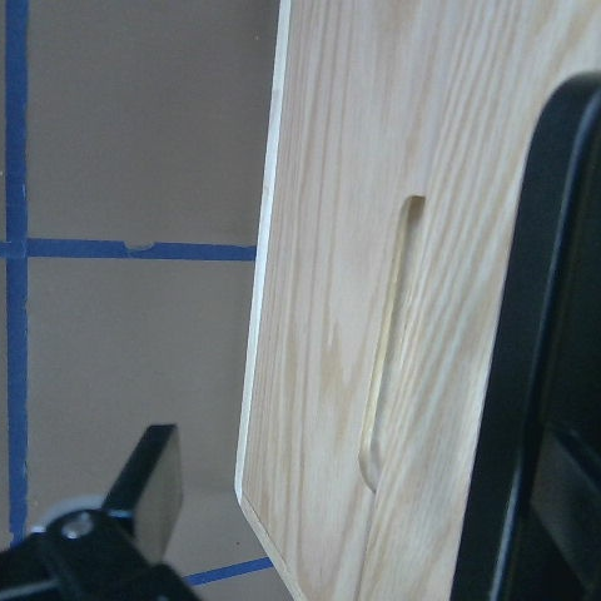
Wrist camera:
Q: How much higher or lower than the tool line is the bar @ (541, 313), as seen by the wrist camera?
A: In the gripper's frame, the bar @ (541, 313) sits relative to its pointing line, up or down, at 4.2 cm up.
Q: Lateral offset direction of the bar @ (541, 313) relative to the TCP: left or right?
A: Relative to my fingers, the bar @ (541, 313) is on my right.
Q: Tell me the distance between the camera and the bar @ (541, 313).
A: The photo places the bar @ (541, 313) at a depth of 12.6 cm.
